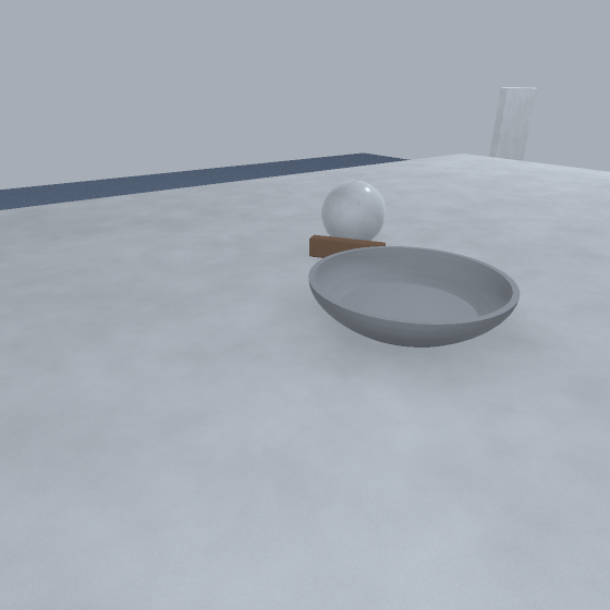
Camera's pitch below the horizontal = 25°
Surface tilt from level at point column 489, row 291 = 53°
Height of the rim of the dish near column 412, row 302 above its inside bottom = 2.5 centimeters
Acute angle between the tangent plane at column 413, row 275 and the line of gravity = 47°
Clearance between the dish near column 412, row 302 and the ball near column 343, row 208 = 6.5 centimeters
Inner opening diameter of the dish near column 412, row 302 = 13.7 centimeters
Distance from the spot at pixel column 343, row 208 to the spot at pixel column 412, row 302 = 14.2 centimeters
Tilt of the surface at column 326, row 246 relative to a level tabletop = 90°
